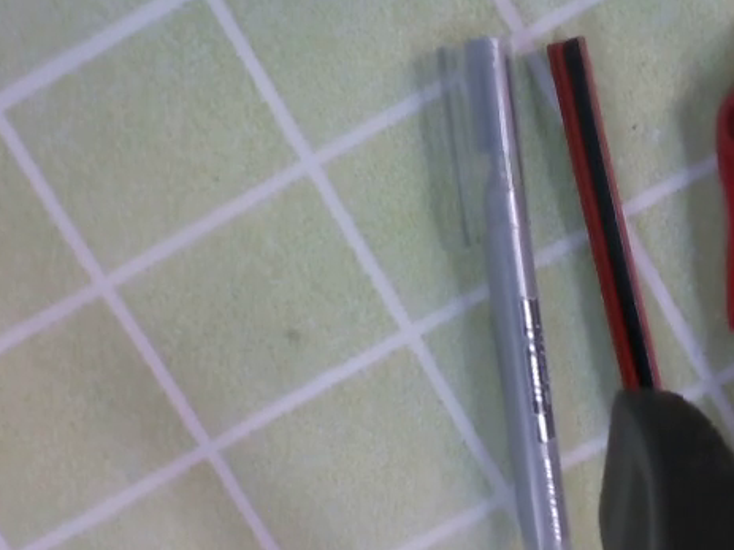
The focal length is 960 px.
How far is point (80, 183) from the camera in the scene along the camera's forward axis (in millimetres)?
189

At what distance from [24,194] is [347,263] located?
6.5cm

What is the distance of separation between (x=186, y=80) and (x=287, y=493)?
0.086 m

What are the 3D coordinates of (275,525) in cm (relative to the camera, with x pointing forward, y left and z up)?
(20.0, 1.9, -5.2)

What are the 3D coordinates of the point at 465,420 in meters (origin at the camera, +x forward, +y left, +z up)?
(0.197, -0.020, -0.030)

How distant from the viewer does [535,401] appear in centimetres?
19.2

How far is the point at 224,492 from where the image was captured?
0.199 metres

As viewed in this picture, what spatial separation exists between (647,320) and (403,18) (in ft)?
0.253

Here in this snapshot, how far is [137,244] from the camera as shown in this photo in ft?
0.626

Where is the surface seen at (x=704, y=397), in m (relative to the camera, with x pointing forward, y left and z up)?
(0.197, -0.068, -0.025)

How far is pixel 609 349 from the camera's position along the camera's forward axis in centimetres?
19.5

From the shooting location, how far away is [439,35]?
0.185m

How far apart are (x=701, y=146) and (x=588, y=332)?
4.2cm

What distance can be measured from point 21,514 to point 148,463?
28 millimetres

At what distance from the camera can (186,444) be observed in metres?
0.197

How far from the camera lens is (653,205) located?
0.191 meters

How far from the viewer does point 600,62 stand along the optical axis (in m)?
0.187

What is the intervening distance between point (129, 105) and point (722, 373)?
0.129m
